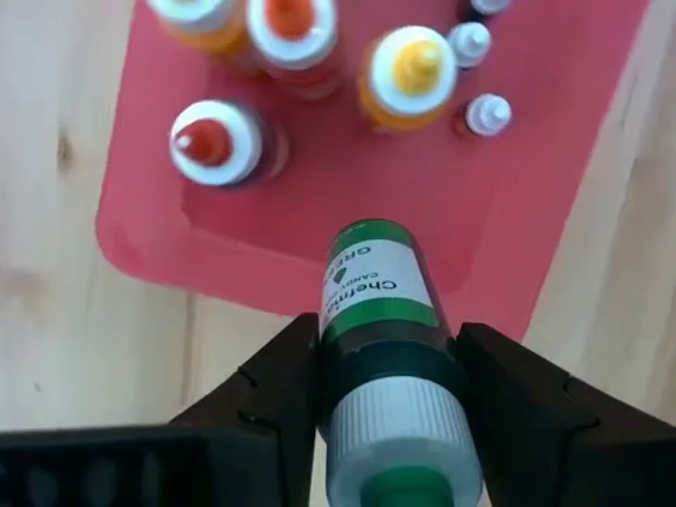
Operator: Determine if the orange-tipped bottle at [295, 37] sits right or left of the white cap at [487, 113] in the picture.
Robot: left
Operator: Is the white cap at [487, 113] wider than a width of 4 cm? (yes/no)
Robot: no
